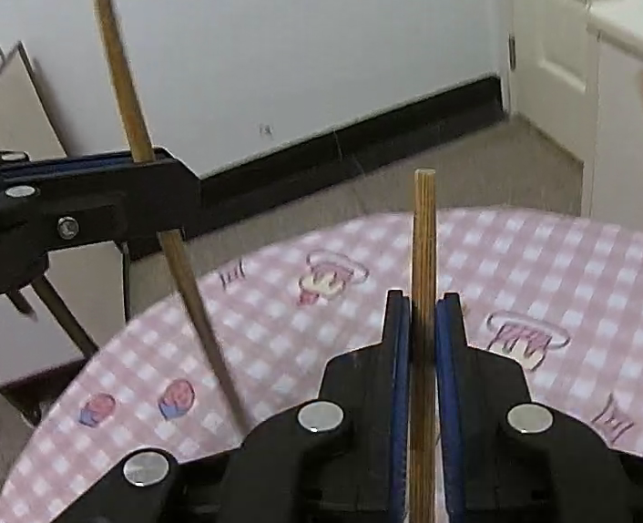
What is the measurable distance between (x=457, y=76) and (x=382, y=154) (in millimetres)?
355

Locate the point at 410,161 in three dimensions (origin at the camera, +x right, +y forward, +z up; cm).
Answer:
(27.2, 170.2, 30.7)

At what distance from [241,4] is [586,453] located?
5.055 feet

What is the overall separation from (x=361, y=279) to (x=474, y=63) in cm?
151.2

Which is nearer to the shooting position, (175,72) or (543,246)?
(543,246)

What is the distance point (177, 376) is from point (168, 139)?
1341 millimetres

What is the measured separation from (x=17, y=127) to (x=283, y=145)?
32.69 inches

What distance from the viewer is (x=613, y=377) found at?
0.29m

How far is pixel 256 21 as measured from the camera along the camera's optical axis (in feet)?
4.75

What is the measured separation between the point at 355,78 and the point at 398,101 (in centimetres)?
17.2

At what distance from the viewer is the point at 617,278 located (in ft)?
1.13

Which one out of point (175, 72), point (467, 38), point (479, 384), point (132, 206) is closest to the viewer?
point (479, 384)

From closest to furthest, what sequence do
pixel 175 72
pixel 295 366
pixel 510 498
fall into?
pixel 510 498, pixel 295 366, pixel 175 72

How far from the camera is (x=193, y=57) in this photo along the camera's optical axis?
4.817 feet

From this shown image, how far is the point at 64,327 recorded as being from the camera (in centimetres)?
113.7

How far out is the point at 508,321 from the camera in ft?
1.14

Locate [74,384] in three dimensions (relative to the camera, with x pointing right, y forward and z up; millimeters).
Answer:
(-191, 397, -99)

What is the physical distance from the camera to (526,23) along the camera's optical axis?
1.44 metres

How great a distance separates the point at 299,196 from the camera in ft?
5.61

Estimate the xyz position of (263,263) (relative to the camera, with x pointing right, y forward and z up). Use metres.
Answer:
(-0.046, 0.448, -0.002)

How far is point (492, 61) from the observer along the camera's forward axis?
1.70 metres

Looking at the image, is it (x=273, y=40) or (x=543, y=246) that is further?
(x=273, y=40)

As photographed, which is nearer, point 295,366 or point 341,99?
point 295,366
